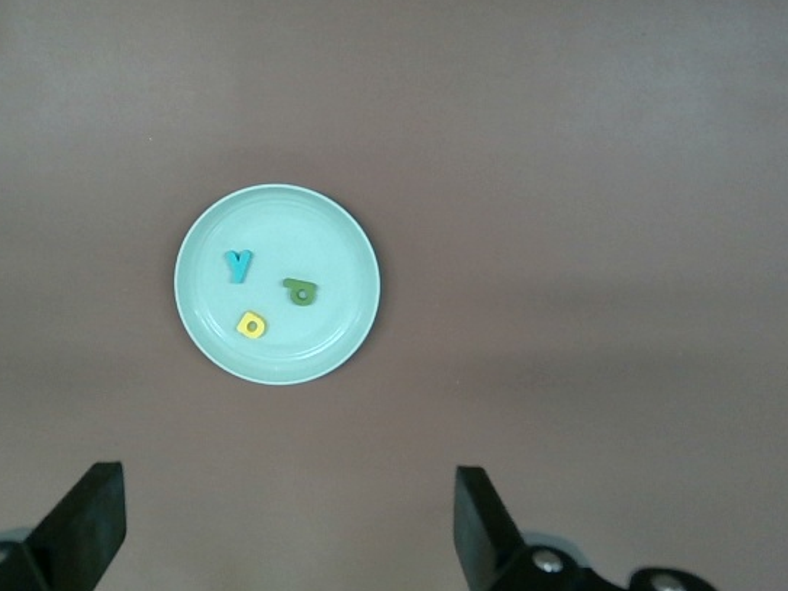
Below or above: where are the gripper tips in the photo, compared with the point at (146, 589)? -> In the photo, the gripper tips are above the point at (146, 589).
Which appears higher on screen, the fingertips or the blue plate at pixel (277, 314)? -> In the 2D image, the blue plate at pixel (277, 314) appears higher than the fingertips.
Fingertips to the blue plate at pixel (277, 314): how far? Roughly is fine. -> My estimate: 408 mm.
